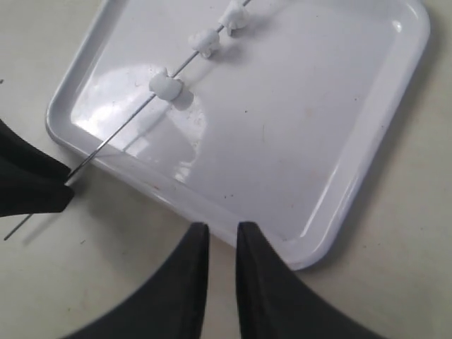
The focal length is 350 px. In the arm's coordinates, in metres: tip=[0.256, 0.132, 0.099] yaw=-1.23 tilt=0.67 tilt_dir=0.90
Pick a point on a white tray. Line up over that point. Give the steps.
White tray: at (272, 147)
Going straight down, the gripper lands at: (288, 237)
Offset right in the image ≈ -0.011 m
Offset up in the image ≈ 0.060 m
Image right, in the arm's axes = (cos(yaw), sin(yaw)) = (cos(-1.23), sin(-1.23)) = (0.334, -0.942)
Image up, in the arm's axes = (-sin(yaw), cos(yaw)) = (0.942, 0.334)
Move = offset right × image right + offset up × image up = -0.011 × (0.334, -0.942) + 0.060 × (0.942, 0.334) = (0.053, 0.030) m
Target = tip + move = (0.256, 0.132) + (0.053, 0.030) = (0.309, 0.162) m
Length of the move = √(0.053² + 0.030²) = 0.061 m
Lined up before moving (within 0.02 m)? 0.061 ≥ 0.02, so no
